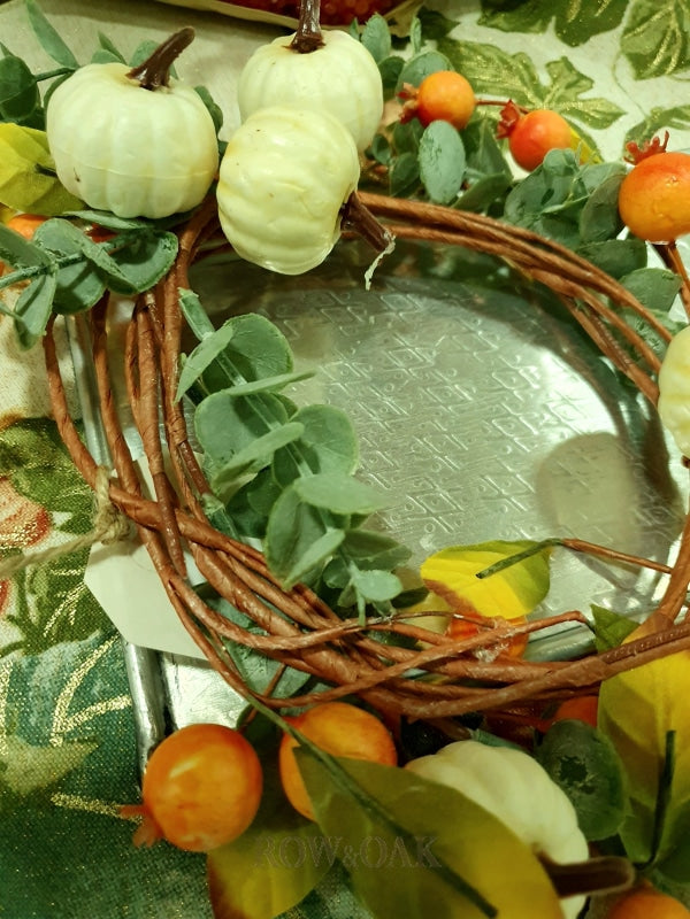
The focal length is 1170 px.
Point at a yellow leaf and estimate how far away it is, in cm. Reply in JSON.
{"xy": [493, 587], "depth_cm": 31.6}
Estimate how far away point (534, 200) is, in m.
0.374
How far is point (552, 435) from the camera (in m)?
0.370
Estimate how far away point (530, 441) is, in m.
0.368
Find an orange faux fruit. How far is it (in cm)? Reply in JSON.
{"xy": [199, 789], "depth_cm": 26.3}
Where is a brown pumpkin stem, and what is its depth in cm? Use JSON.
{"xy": [590, 875], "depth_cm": 23.3}
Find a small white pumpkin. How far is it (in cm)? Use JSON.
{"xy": [131, 143], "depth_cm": 30.4}
